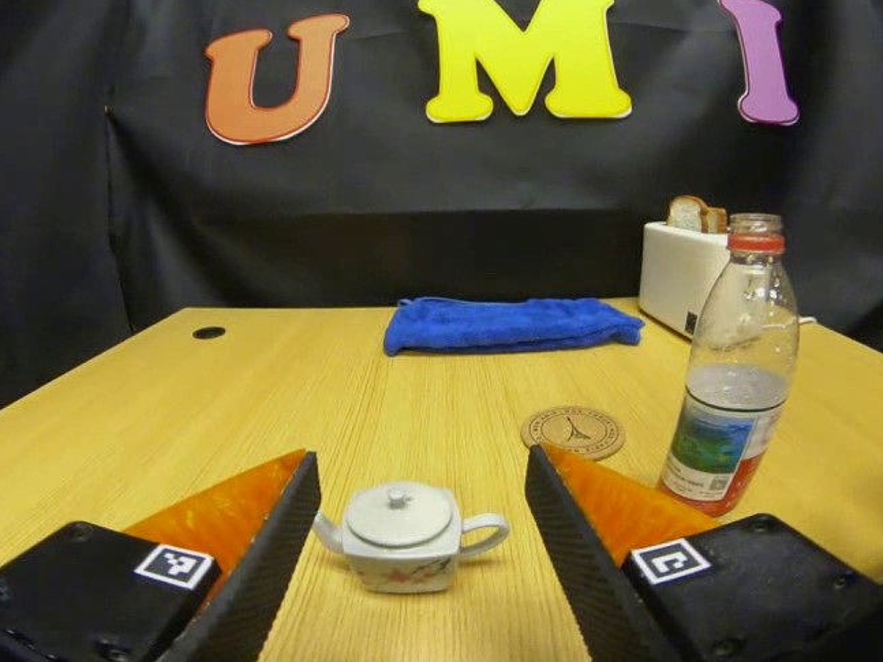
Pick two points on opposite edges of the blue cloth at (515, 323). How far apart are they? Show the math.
Actual size ≈ 34.7 cm
Edge pixels: (387, 327), (643, 321)
Apparent size = sqrt((643 - 387)^2 + (327 - 321)^2) = 256 px
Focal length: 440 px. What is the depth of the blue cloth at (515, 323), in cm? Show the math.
Distance from the camera = focal length * actual size / apparent size = 440 * 34.7 / 256 = 59.6 cm
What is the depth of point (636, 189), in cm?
62.8
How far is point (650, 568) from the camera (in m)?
0.060
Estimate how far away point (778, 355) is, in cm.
16.0
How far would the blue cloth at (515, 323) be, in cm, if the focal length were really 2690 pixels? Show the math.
Distance from the camera = focal length * actual size / apparent size = 2690 * 34.7 / 256 = 364.6 cm
